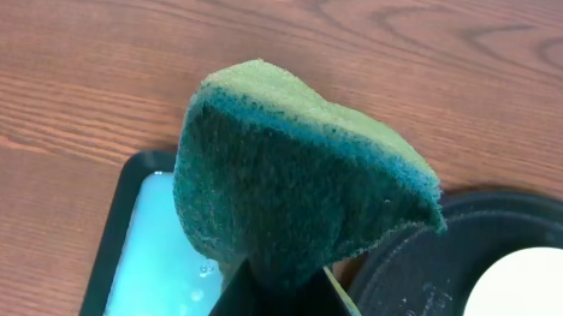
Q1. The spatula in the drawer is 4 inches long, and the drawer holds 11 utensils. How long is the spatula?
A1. 4 inches

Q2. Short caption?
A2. Folded green piece held over wood

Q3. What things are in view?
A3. folded green piece, black-rimmed blue object, round black object, white disc, wooden surface

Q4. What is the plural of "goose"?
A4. geese

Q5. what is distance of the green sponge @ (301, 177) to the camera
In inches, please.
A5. 3.0

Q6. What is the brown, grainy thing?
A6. a wooden surface

